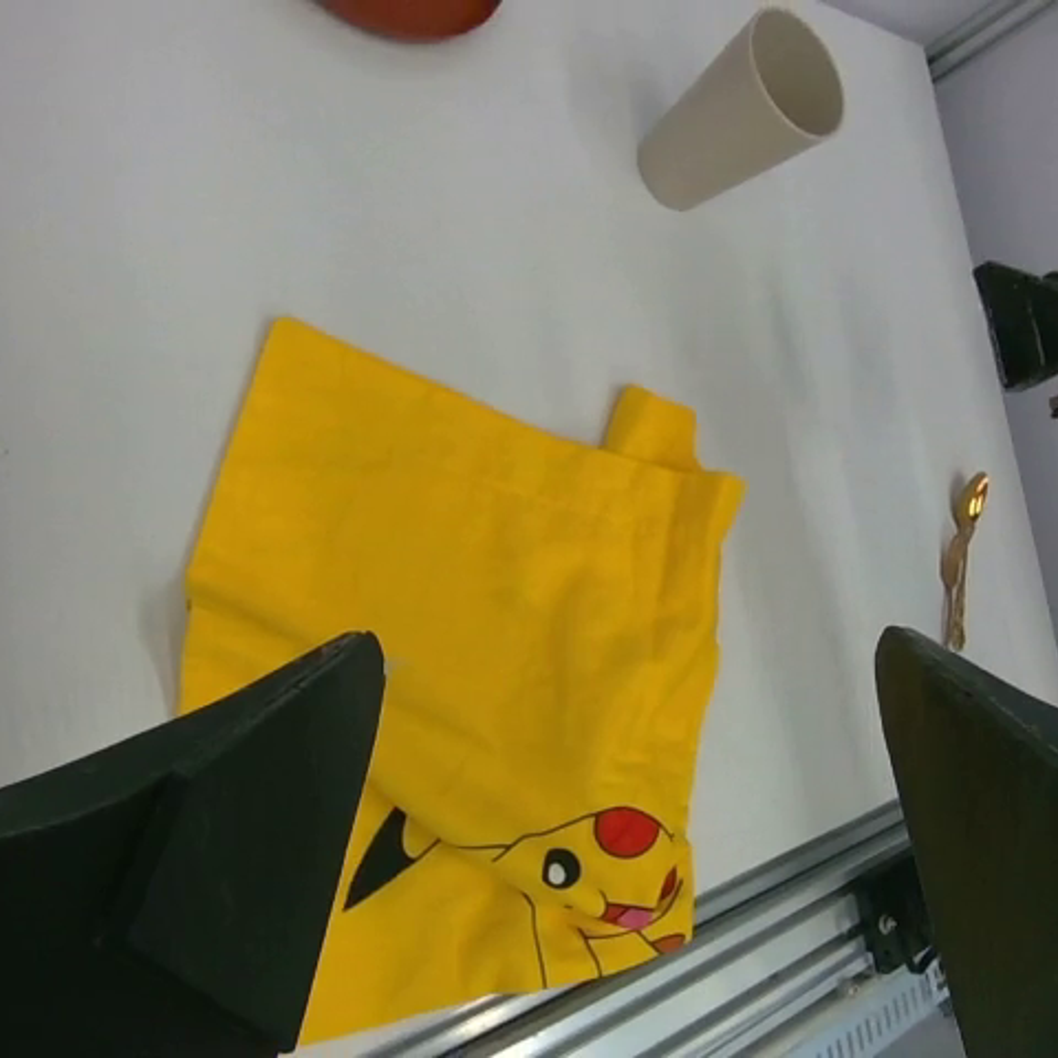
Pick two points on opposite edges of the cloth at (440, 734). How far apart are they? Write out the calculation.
Real size ≈ 32.5 cm
Edge pixels: (407, 1016), (480, 403)
Apparent size = √((480 − 407)² + (1016 − 403)²) = 617 px
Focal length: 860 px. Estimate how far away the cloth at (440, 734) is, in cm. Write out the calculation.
Depth = focal length × real size / apparent size = 860 × 32.5 / 617 = 45.3 cm
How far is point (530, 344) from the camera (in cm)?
53.2
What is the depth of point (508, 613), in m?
0.490
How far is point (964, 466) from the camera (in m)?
0.800
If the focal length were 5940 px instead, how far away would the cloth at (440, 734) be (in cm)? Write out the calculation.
Depth = focal length × real size / apparent size = 5940 × 32.5 / 617 = 312.9 cm
